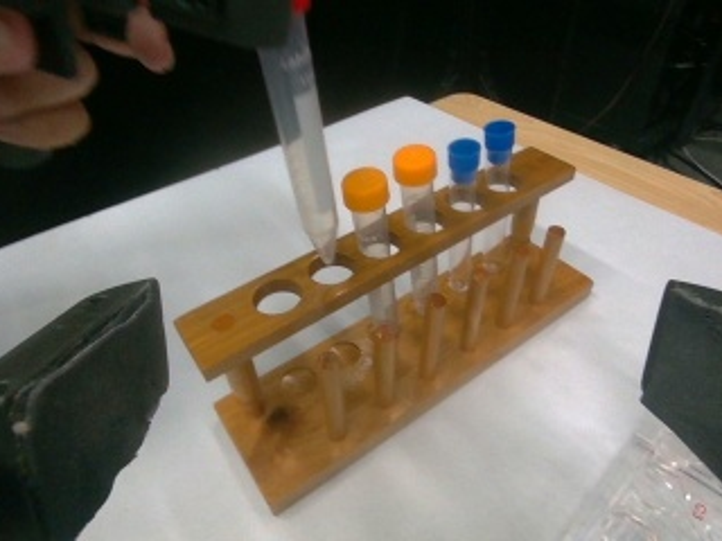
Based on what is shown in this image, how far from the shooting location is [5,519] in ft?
0.19

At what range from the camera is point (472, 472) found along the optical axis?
0.807ft

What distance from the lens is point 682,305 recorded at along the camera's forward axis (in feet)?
0.25

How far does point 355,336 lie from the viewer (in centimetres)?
29.5

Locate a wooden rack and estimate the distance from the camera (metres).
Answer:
(384,339), 0.219 metres

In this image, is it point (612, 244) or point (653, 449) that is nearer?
point (653, 449)

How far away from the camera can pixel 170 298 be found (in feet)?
1.16

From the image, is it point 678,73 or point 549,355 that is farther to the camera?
point 678,73

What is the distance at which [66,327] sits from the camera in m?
0.07

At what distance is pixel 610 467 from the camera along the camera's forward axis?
0.24 meters

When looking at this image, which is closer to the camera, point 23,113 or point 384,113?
point 23,113

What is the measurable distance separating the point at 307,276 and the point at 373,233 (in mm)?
37

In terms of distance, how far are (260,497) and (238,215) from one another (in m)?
0.25

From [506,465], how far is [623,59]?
1420 mm

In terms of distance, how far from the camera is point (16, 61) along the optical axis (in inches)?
5.79

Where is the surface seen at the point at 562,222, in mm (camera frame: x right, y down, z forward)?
(161, -39, 393)

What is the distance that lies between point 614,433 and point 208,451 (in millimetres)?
215

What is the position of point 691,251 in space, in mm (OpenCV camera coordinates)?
(240, -14, 358)
